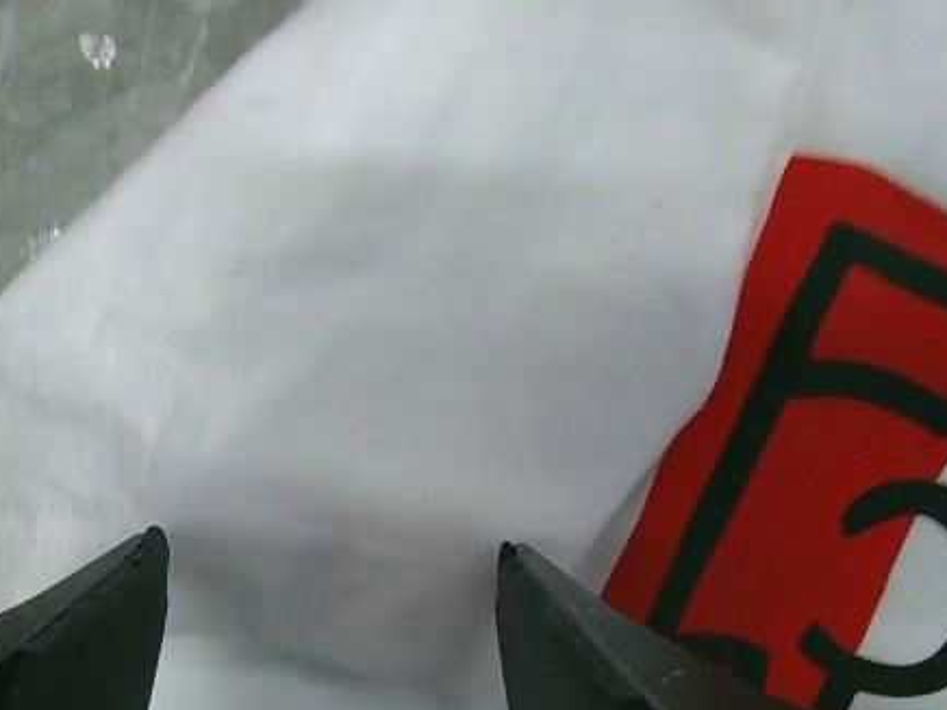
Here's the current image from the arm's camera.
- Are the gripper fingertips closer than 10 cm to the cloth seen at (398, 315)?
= yes
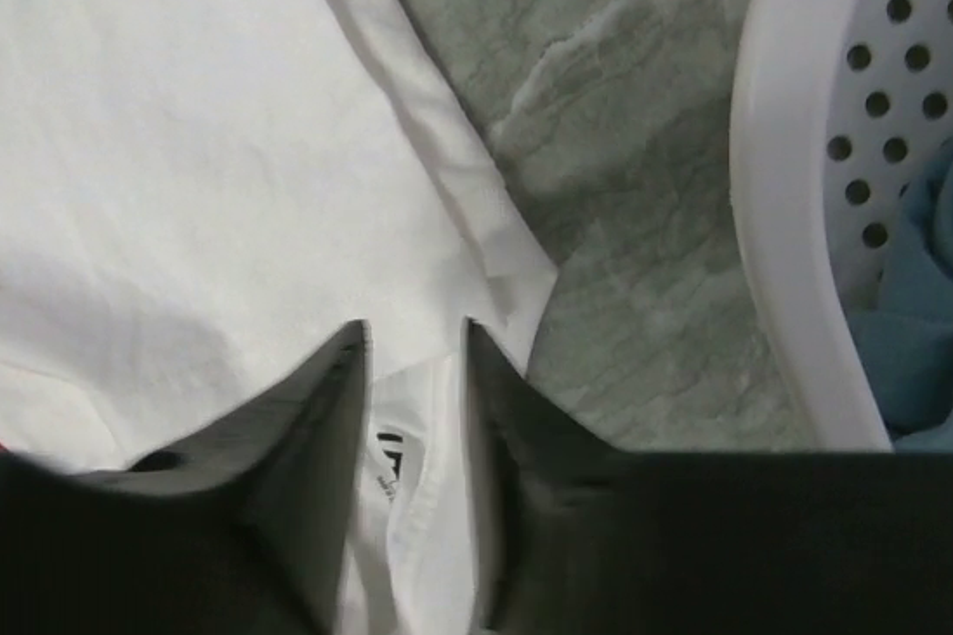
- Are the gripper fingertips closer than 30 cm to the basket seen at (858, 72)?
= yes
